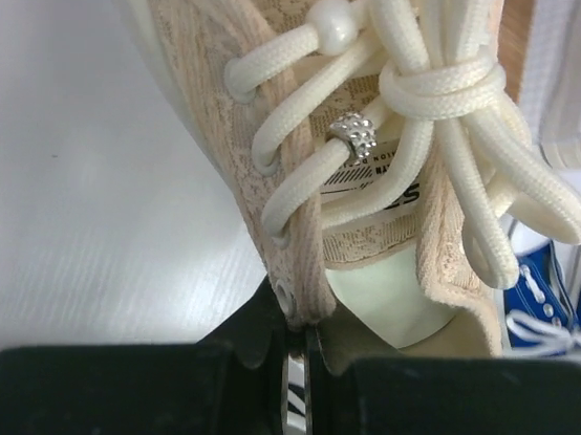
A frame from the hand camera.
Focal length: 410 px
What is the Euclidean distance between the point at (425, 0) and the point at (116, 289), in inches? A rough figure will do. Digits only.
9
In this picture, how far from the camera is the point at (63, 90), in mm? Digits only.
237
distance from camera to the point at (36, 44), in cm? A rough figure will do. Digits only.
23
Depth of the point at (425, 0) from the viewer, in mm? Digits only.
90
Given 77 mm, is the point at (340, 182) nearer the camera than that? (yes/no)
No.
